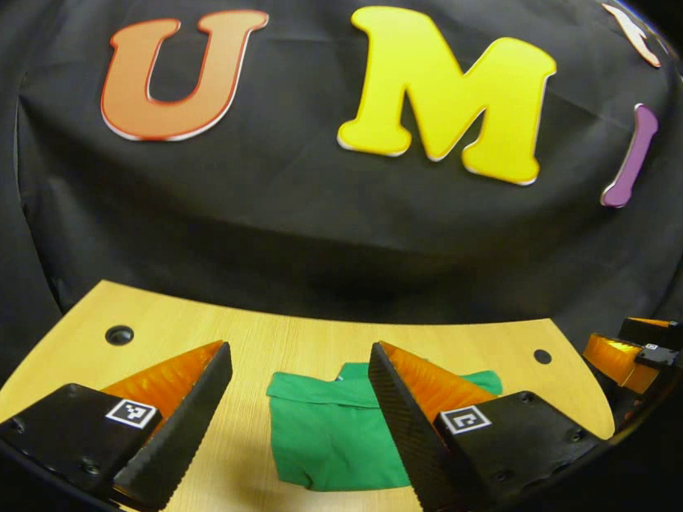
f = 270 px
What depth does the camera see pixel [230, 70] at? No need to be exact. 26 centimetres
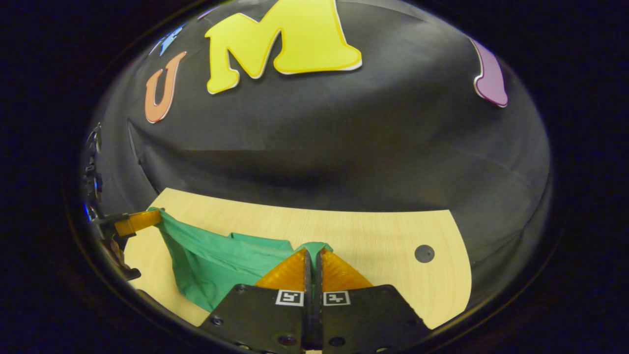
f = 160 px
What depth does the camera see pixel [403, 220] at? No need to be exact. 36 centimetres
